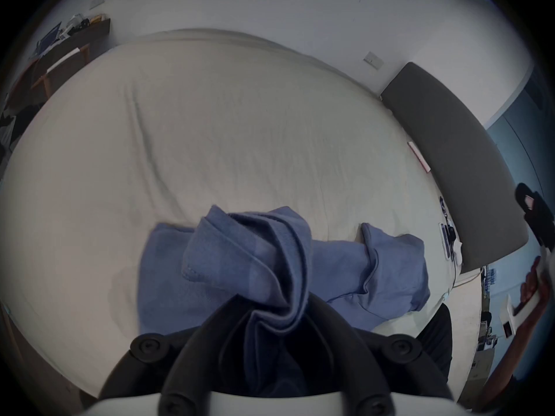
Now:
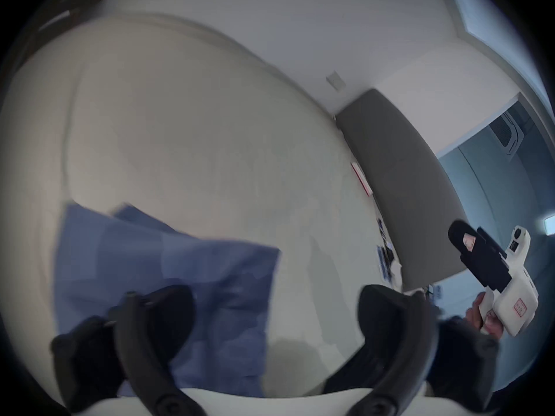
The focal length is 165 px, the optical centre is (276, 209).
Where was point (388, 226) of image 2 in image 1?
[448, 203]
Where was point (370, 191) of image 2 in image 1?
[428, 168]
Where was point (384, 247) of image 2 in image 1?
[446, 225]
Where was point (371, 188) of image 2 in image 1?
[429, 165]
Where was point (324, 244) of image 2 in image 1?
[401, 223]
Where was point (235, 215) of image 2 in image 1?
[336, 201]
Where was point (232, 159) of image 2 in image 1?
[319, 151]
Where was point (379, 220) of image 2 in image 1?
[440, 198]
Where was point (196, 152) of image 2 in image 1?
[289, 147]
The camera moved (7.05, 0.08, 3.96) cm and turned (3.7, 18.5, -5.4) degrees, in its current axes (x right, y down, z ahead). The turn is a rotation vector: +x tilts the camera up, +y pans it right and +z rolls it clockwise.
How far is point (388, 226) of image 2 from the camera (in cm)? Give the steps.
In image 1: (448, 203)
Lens distortion: too large to triangulate
Depth ≈ 85.5 cm
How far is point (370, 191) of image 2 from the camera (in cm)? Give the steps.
In image 1: (428, 168)
Lens distortion: too large to triangulate
Depth ≈ 90.8 cm
